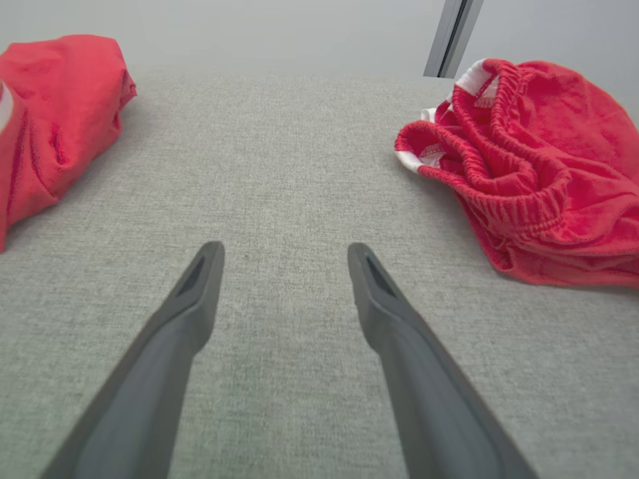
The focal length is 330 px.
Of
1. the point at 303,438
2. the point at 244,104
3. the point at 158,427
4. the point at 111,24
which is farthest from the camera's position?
the point at 111,24

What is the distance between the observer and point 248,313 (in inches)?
5.44

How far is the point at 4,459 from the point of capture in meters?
0.097

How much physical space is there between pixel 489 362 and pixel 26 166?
23.1cm

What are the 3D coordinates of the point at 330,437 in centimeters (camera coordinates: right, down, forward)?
(0.4, 6.8, 11.4)

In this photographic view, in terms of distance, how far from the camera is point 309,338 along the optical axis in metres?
0.134

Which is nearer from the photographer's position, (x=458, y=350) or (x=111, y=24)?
(x=458, y=350)

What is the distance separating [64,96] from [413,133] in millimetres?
208

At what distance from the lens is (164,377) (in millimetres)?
63

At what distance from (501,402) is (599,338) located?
2.34 inches

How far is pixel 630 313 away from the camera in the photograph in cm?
15.6

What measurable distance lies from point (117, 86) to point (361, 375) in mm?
207

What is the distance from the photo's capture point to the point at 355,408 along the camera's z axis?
4.72 inches

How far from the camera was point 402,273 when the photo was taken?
158mm

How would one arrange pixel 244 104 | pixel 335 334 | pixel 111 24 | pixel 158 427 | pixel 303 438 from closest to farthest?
pixel 158 427 < pixel 303 438 < pixel 335 334 < pixel 244 104 < pixel 111 24

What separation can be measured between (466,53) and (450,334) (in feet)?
2.180

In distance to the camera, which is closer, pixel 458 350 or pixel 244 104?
pixel 458 350

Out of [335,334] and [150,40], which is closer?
[335,334]

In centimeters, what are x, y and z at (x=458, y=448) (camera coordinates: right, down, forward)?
(2.3, 3.5, 5.6)

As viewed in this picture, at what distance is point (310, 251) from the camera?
0.530 ft

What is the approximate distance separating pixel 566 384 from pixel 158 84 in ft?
1.121

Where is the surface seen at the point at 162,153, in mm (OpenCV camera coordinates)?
(-103, -56, 204)

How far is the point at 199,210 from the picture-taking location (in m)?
0.173
